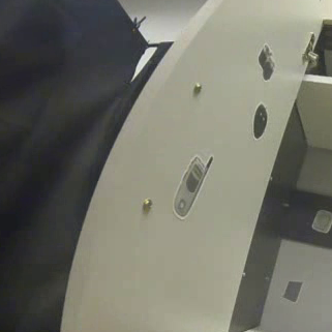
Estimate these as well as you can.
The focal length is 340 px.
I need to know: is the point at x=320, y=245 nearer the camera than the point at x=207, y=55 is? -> No
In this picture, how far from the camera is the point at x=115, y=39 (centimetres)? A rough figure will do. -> 108
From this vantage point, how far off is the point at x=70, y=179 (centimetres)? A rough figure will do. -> 94
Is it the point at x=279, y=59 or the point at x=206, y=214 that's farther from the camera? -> point at x=279, y=59
